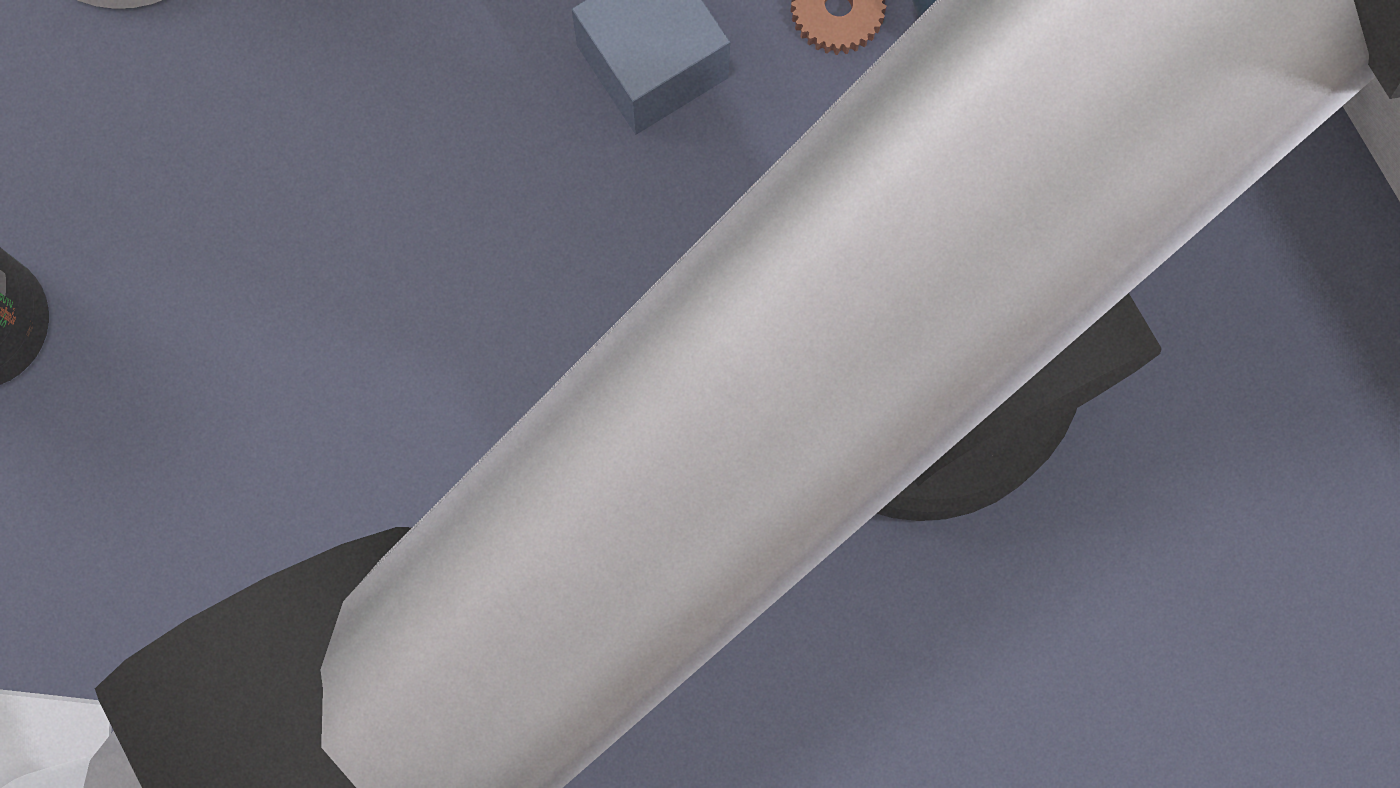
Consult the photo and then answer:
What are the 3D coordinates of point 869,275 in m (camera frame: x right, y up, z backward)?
(0.032, 0.022, -0.410)

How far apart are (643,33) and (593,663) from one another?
1.292ft

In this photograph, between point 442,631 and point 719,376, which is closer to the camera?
point 719,376

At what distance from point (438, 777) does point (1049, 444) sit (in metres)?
0.365

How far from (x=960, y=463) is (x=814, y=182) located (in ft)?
0.907

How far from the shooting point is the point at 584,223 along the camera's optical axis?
32.87 inches

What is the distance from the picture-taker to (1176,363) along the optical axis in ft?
2.712

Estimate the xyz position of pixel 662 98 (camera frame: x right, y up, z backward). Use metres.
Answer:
(-0.014, 0.111, -0.818)

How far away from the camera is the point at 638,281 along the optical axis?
83.1cm

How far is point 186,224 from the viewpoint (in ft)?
2.736

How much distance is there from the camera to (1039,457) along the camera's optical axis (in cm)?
78.6

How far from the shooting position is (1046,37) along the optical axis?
388 millimetres

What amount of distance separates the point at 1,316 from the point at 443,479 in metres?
0.168

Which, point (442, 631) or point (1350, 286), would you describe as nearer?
point (442, 631)

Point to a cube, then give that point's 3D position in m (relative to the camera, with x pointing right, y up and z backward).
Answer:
(652, 53), at (-0.017, 0.125, -0.802)

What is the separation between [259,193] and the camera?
2.744 ft

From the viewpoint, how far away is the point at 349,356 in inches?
32.49
